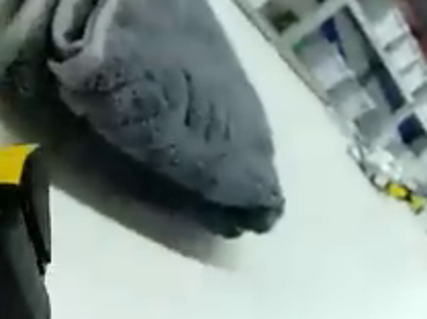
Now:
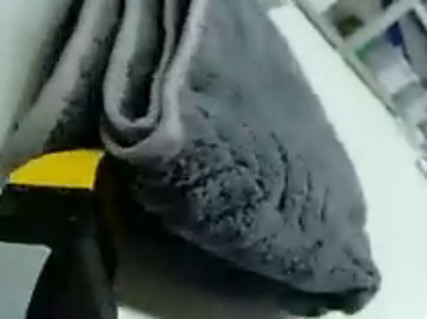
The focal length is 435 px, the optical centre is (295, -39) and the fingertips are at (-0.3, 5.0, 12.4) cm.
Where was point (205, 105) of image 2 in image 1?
[128, 35]
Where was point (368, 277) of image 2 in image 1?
[272, 196]
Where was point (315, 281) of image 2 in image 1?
[220, 189]
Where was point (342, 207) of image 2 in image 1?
[246, 134]
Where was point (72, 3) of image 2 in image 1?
out of view
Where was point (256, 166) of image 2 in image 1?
[162, 81]
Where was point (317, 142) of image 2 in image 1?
[228, 80]
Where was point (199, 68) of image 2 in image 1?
[125, 10]
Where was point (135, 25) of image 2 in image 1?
out of view
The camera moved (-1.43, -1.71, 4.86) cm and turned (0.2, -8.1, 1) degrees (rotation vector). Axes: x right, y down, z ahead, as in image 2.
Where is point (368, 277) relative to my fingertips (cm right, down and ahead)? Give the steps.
Same point in image 1: (272, 196)
Lens distortion: too large to triangulate
Depth by eye ≈ 15.1 cm
Right of the camera ≈ 3.2 cm
Down from the camera ≈ 13.8 cm
From the fingertips = (right, down, depth) - fingertips = (3.2, 13.8, 15.1) - (-0.3, 5.0, 12.4) = (3.5, 8.8, 2.7) cm
Between the fingers? no
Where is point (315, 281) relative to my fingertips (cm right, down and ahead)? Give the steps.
Same point in image 1: (220, 189)
Lens distortion: too large to triangulate
Depth by eye ≈ 13.3 cm
Right of the camera ≈ 0.8 cm
Down from the camera ≈ 12.2 cm
From the fingertips = (right, down, depth) - fingertips = (0.8, 12.2, 13.3) - (-0.3, 5.0, 12.4) = (1.1, 7.2, 0.9) cm
Between the fingers? no
